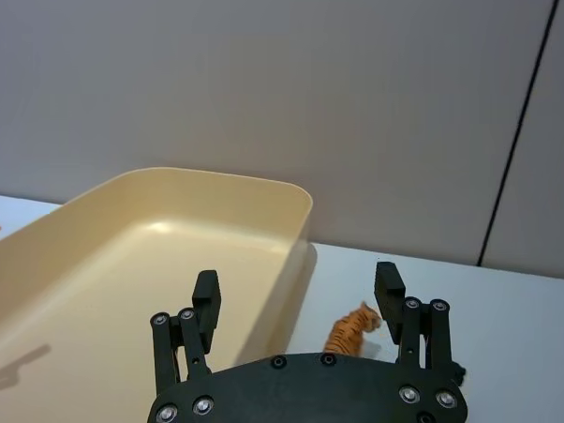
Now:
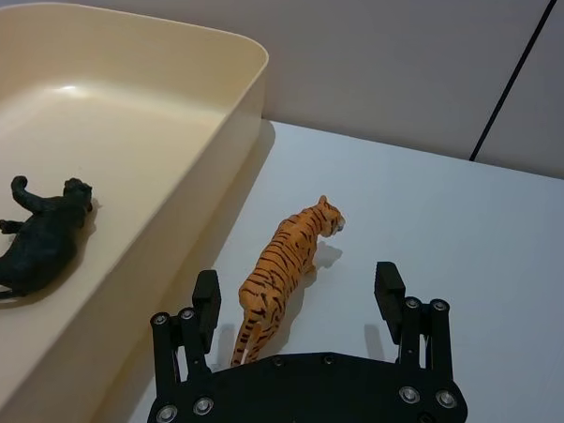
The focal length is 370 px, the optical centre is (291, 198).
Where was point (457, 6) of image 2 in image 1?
[445, 157]
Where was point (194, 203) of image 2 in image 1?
[273, 311]
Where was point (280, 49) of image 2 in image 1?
[318, 190]
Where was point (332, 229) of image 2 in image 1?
[372, 326]
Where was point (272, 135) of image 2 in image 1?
[314, 253]
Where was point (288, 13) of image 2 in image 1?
[323, 166]
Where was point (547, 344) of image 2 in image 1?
[562, 420]
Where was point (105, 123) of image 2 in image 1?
[187, 251]
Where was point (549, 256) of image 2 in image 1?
[554, 344]
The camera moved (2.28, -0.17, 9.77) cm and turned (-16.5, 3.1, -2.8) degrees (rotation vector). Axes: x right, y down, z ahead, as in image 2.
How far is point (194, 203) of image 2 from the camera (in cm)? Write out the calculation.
Match in image 1: (273, 311)
Lens distortion: small
Corrected for the turn = (273, 311) rotated by (16.5, -3.1, 2.8) degrees = (251, 200)
Disparity in x = 251 - 194 = 57 px
Pixels from centre = 251 - 291 = -40 px
Depth = (focal length * move right - pixels from centre * move ahead) / disparity = (370 * 2.28 - (-40) * 9.77) / 57 = (843.6 - (-390.8)) / 57 = 1234.4 / 57 = 21.7 cm
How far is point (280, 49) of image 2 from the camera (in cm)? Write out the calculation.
Match in image 1: (318, 190)
Lens distortion: small
Corrected for the turn = (318, 190) rotated by (16.5, -3.1, 2.8) degrees = (302, 81)
Disparity in y = 81 - 49 = 32 px
Pixels from centre = 81 - 198 = -117 px
Depth = (focal length * move down - pixels from centre * move ahead) / disparity = (370 * (-0.17) - (-117) * 9.77) / 32 = (-62.9 - (-1143.09)) / 32 = 1080.19 / 32 = 33.8 cm
